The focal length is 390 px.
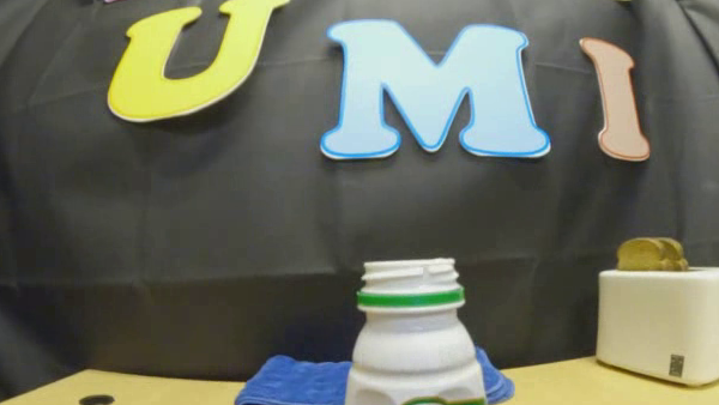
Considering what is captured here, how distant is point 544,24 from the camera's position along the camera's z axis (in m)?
0.644

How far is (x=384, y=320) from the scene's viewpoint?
0.400ft

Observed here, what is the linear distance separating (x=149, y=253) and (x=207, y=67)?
0.362m

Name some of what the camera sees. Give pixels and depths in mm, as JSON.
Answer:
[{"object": "blue cloth", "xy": [300, 387], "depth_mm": 429}, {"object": "white toaster", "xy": [671, 321], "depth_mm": 328}]

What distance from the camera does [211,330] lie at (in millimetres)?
530

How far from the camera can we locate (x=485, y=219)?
1.808ft

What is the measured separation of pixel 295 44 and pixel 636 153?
2.145ft

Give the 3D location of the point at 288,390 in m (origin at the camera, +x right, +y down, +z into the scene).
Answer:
(-0.098, 0.258, 0.419)

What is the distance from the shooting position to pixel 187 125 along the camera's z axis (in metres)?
0.582

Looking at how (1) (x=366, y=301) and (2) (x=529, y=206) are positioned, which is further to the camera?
(2) (x=529, y=206)

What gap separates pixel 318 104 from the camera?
587 millimetres

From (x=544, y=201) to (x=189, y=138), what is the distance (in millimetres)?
579

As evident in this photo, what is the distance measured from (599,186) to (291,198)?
50.9 cm

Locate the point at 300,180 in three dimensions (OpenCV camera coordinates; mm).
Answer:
(-88, -38, 561)

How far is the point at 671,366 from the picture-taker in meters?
0.310

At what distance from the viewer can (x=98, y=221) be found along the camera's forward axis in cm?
54.5

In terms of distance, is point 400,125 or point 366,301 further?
point 400,125
